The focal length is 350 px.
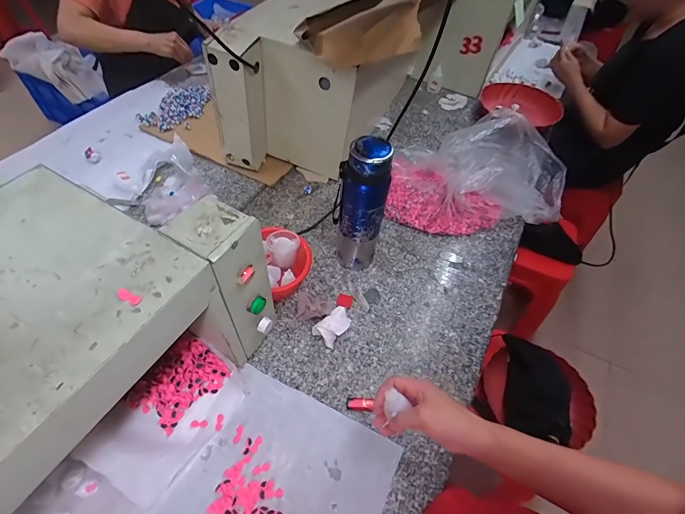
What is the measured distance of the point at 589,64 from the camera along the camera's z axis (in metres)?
1.264

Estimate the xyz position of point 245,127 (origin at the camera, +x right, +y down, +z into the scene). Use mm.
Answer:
(-220, -291, 799)

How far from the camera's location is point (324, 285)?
0.719m

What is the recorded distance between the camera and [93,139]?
96.0cm

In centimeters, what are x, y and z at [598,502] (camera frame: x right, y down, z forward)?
(24.6, 23.7, 34.2)

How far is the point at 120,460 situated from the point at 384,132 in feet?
3.285

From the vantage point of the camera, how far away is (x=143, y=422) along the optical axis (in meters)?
0.515

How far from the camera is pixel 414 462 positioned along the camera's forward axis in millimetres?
534

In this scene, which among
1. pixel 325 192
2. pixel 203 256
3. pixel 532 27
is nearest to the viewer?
pixel 203 256

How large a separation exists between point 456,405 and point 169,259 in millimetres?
363

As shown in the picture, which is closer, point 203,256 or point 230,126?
point 203,256

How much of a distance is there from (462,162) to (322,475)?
28.03 inches

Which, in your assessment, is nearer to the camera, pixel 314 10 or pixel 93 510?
pixel 93 510

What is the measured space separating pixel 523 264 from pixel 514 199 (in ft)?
1.100

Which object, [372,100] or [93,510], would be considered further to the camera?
[372,100]

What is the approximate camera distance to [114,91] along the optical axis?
1.336 metres

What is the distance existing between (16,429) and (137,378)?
0.886 ft

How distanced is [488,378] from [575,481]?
0.537 meters

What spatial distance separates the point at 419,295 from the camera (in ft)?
2.370

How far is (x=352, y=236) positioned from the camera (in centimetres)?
66.4

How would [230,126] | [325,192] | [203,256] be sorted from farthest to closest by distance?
[325,192], [230,126], [203,256]

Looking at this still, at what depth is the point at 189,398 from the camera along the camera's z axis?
0.539 metres

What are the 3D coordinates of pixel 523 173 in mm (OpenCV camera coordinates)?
(459, -211, 930)
